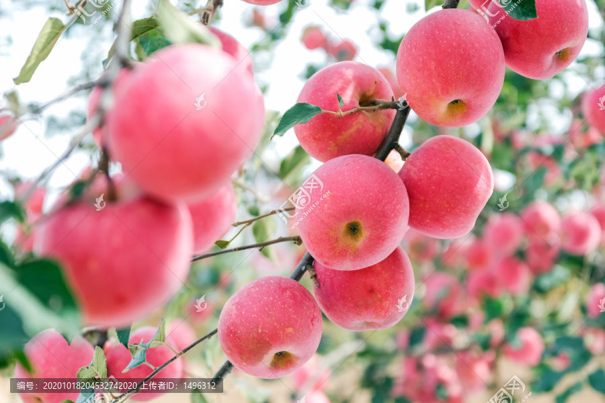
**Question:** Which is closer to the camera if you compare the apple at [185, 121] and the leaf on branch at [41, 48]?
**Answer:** The apple.

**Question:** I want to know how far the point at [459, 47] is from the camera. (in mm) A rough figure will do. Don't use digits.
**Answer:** Four hundred forty-eight millimetres.

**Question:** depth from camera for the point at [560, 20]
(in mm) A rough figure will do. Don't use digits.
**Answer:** Four hundred eighty-two millimetres.

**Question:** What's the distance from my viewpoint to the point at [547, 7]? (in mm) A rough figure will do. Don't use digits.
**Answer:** Four hundred eighty-three millimetres.

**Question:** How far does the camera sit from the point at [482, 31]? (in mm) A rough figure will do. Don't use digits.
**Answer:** Four hundred sixty-three millimetres.

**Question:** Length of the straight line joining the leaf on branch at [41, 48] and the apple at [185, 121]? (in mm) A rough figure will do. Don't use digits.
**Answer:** Two hundred thirty-four millimetres.

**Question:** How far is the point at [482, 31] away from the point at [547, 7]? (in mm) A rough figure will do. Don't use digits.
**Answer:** Seventy-four millimetres.

